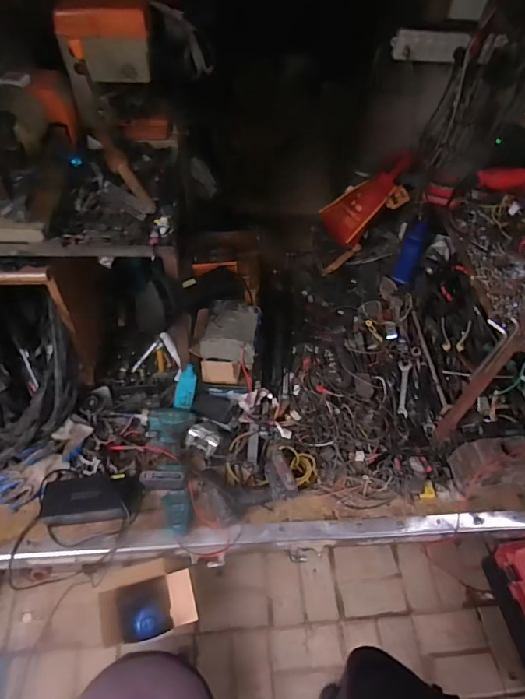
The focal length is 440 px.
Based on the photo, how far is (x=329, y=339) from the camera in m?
1.329

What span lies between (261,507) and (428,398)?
545 mm

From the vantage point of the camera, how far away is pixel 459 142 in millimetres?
1072

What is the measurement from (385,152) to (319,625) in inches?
57.57

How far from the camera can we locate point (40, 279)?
2.938 feet

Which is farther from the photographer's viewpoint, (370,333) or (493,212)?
(370,333)

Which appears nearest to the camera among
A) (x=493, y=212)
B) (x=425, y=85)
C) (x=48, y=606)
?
(x=493, y=212)

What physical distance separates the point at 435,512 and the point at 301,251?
3.160ft

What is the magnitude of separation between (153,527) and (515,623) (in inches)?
39.40

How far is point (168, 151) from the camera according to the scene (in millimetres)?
1016

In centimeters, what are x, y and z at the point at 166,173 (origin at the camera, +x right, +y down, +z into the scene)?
(-21.4, -39.2, 97.2)

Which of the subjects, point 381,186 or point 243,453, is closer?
point 243,453

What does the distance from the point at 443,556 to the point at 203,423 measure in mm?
826

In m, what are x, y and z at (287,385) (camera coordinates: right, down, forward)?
(0.072, 0.103, 1.244)

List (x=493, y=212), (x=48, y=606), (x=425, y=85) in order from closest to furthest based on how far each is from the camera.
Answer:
(x=493, y=212)
(x=48, y=606)
(x=425, y=85)

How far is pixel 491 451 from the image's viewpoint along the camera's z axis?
1.028 metres

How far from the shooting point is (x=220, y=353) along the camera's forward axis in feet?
3.461

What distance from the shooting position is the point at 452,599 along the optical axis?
4.087 ft

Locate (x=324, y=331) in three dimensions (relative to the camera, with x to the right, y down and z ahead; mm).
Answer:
(192, -57, 1357)

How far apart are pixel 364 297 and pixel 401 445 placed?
493mm

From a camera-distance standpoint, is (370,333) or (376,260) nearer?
(370,333)

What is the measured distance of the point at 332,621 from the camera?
1196 millimetres

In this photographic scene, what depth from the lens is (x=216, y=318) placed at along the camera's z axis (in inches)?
42.26
